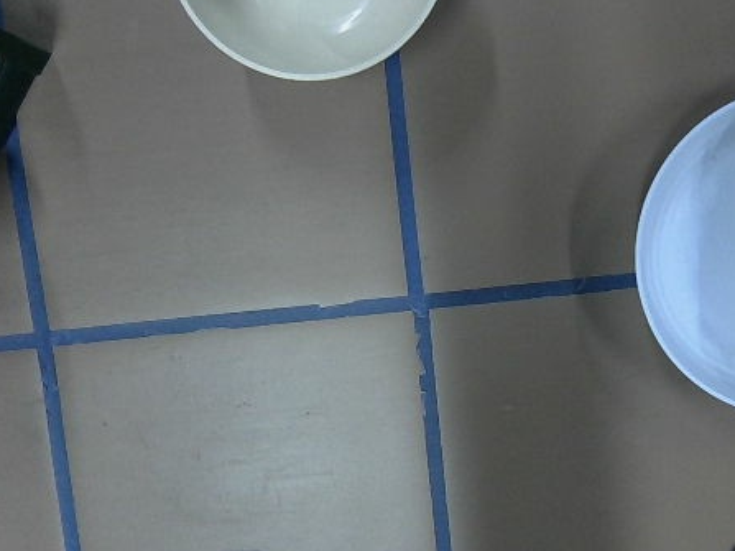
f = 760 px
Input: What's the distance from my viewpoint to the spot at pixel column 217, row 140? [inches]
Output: 19.2 in
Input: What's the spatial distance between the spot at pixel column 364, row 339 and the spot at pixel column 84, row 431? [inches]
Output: 7.5 in
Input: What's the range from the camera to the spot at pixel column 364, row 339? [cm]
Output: 48.9 cm
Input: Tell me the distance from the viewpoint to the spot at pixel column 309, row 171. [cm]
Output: 48.4 cm
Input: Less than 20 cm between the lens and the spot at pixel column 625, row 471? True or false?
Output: False
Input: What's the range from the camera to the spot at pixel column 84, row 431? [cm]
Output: 50.6 cm
